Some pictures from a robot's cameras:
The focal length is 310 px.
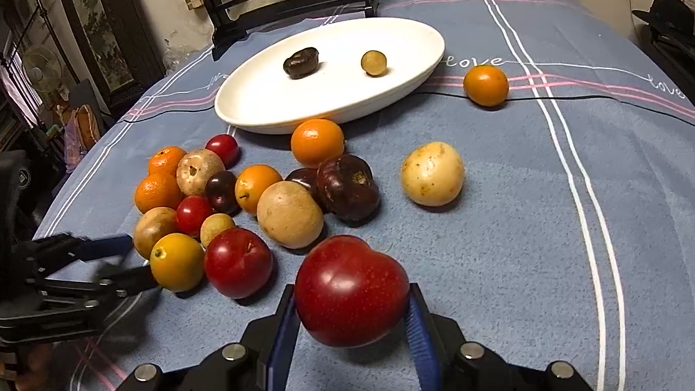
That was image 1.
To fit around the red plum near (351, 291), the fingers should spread 4 centimeters.
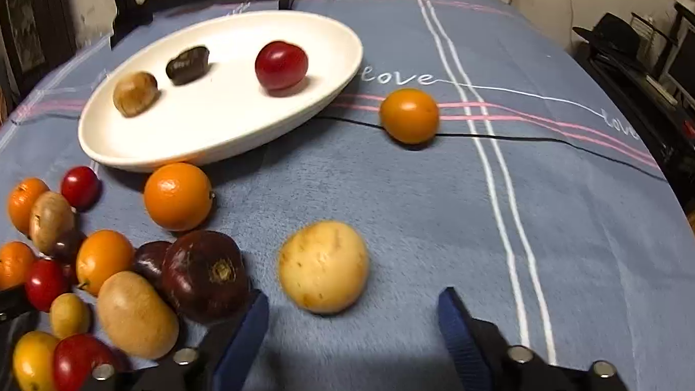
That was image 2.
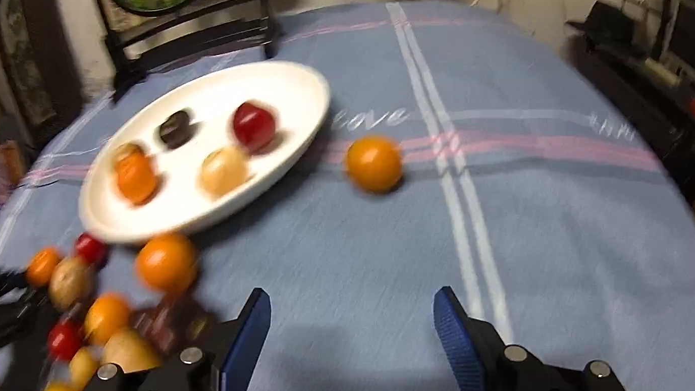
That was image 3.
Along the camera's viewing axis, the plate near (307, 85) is 28 centimeters out.
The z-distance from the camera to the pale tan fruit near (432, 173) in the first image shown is 16 centimeters.
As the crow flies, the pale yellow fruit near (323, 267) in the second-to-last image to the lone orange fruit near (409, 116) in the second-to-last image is 12 centimeters.
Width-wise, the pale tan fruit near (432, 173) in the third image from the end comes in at 4 centimeters.
